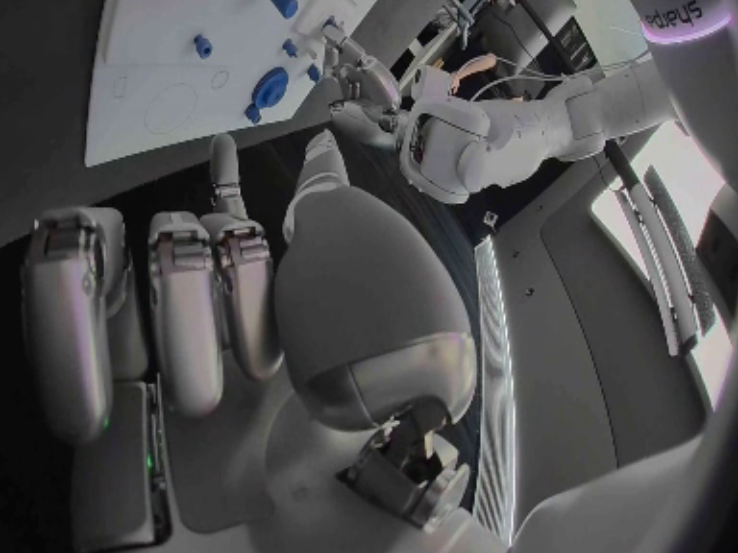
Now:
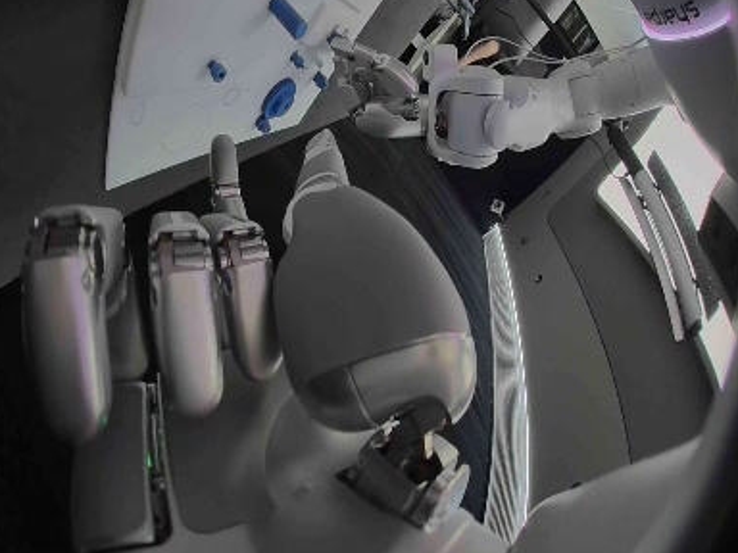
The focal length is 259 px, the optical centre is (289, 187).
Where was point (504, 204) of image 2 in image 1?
[497, 216]
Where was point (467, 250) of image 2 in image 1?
[459, 261]
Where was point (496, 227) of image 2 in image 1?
[488, 239]
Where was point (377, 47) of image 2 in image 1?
[370, 45]
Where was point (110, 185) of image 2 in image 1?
[90, 162]
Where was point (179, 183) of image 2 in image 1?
[164, 168]
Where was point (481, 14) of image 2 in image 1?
[480, 25]
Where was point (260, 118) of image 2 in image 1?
[250, 107]
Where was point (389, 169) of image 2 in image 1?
[382, 175]
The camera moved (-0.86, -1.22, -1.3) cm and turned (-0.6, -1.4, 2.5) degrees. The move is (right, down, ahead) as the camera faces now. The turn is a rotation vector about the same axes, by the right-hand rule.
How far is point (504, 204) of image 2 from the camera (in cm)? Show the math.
Same point in image 1: (497, 216)
Lens distortion: too large to triangulate
Depth ≈ 249.2 cm
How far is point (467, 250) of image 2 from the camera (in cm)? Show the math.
Same point in image 1: (459, 261)
Lens distortion: too large to triangulate
Depth ≈ 221.1 cm
